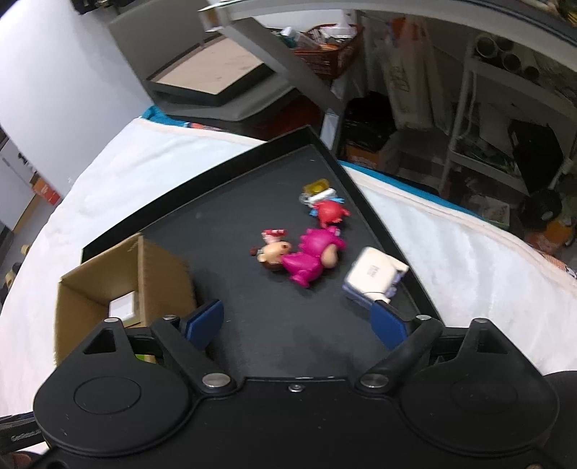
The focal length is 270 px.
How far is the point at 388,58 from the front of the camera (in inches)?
17.83

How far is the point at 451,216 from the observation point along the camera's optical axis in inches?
9.98

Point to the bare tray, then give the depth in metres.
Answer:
(252,202), 0.327 metres

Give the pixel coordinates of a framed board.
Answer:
(213,72)

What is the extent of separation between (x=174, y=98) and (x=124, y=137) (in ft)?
0.581

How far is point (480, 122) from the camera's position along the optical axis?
0.498 metres

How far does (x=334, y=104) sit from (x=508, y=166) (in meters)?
0.453

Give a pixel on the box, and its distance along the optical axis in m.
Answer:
[162, 274], 0.220 m

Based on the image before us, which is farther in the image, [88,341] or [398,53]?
[398,53]

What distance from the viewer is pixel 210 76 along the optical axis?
59.7 centimetres

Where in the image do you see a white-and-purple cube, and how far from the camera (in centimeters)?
(375, 278), 21.0 centimeters

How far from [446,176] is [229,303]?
0.614m

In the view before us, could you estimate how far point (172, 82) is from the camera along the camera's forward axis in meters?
0.604

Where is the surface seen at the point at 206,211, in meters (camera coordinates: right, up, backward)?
(-0.117, 0.035, -0.338)

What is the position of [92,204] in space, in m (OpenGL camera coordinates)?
(-0.438, 0.074, -0.454)

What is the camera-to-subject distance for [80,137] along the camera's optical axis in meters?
1.071

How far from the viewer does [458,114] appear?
0.448 meters

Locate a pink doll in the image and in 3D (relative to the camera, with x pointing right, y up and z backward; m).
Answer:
[307, 260], at (0.010, -0.020, -0.247)

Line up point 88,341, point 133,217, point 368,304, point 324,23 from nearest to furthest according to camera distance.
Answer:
point 88,341 → point 368,304 → point 133,217 → point 324,23

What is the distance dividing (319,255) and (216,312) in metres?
0.143

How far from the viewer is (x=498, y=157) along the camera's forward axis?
485 millimetres

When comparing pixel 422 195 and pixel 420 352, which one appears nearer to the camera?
pixel 420 352
